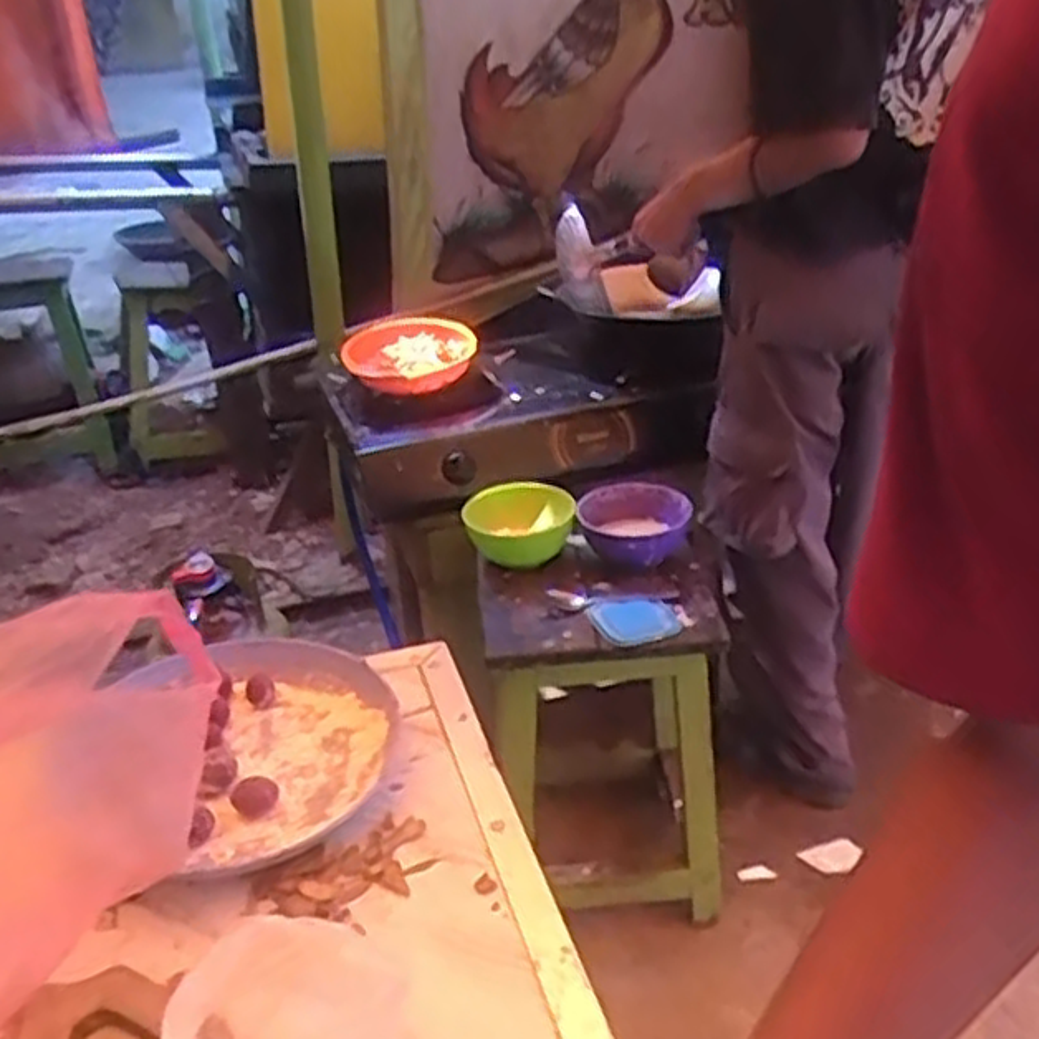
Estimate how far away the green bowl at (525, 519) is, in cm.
147.5
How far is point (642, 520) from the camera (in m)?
1.46
